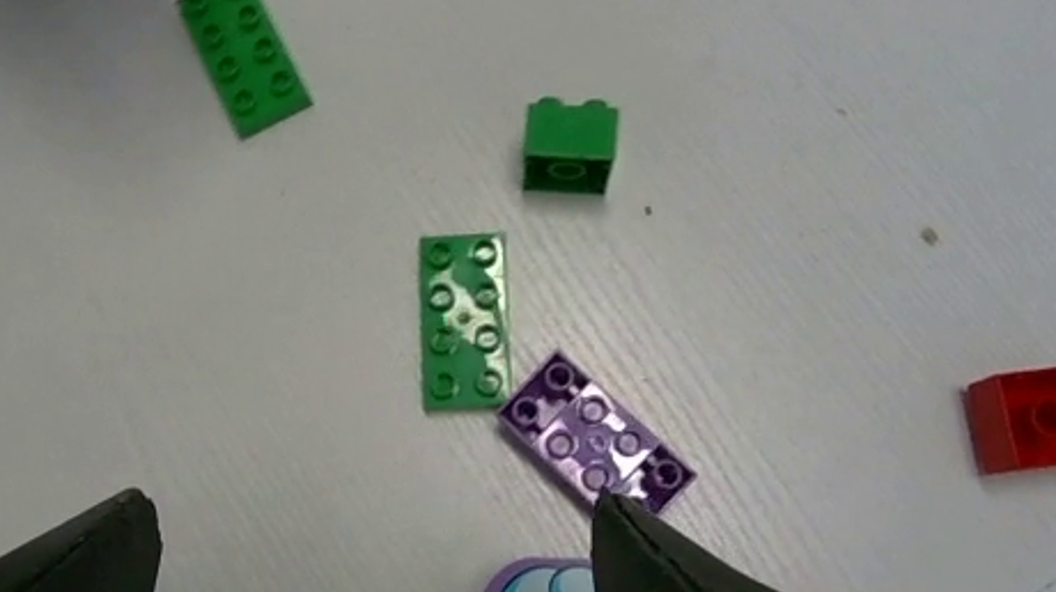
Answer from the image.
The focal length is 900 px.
<question>Swinging the camera right or left would put the green lego at x=244, y=56 closer to the centre of view. Which is it?</question>
<answer>Left.</answer>
<question>With x increasing rightward in the image, would sorting the list [the green lego at x=244, y=56, the purple brick at x=565, y=421] by descending x leave it unchanged?</question>
<answer>No.</answer>
